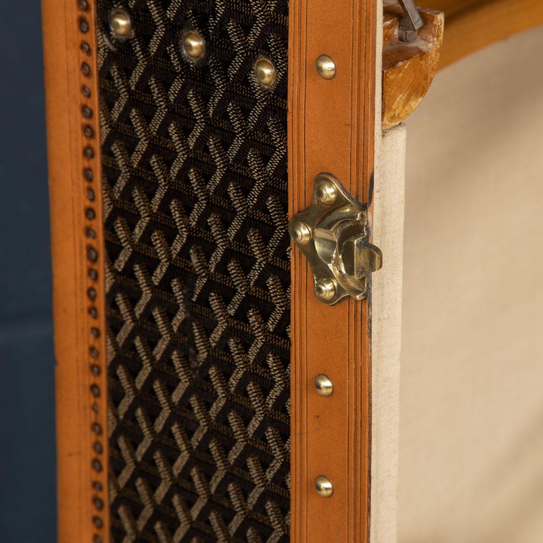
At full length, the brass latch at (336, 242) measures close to 5.4 cm.
